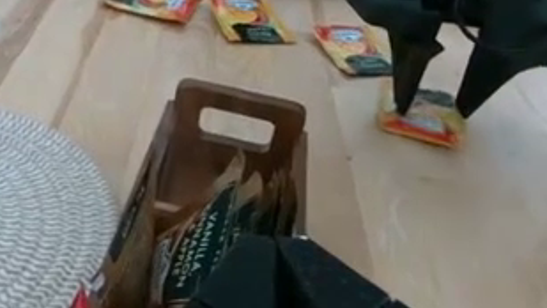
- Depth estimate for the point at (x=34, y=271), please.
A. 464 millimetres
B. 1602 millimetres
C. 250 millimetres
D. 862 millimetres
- C
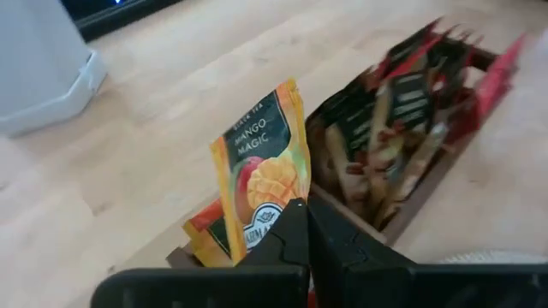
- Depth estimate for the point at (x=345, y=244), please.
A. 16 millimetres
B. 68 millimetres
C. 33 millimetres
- B
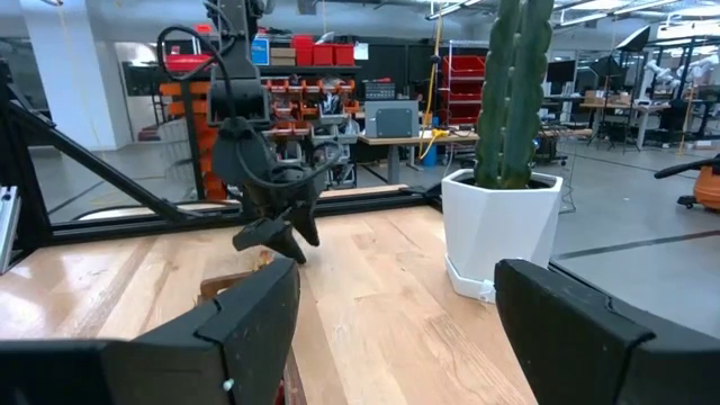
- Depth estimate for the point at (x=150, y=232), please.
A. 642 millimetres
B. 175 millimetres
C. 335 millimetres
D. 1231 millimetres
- A
